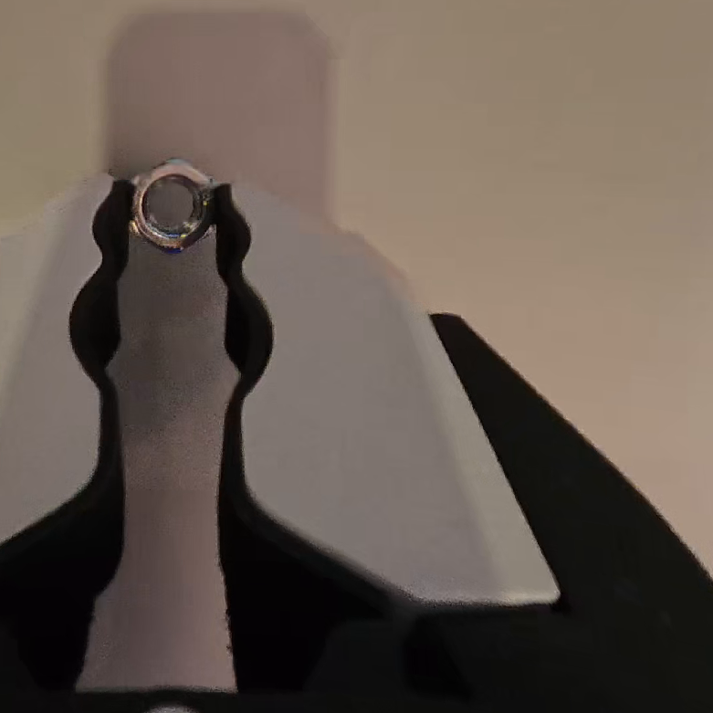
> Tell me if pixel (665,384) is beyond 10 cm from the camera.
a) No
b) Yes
b
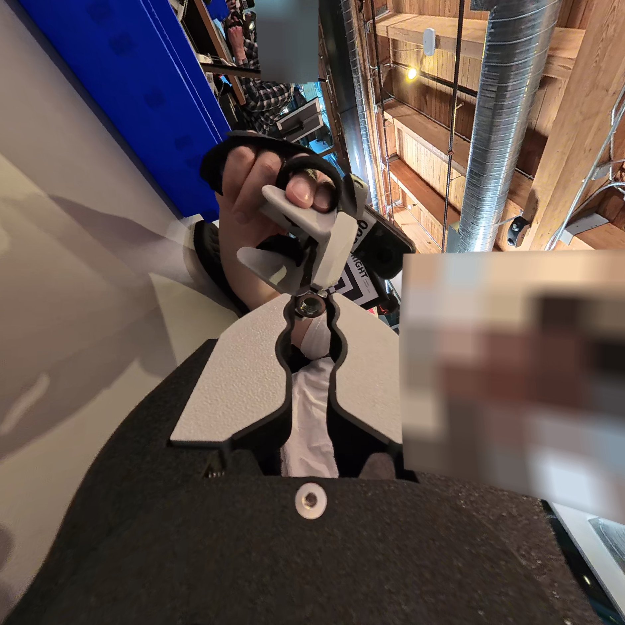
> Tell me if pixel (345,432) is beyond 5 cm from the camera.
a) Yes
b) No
a
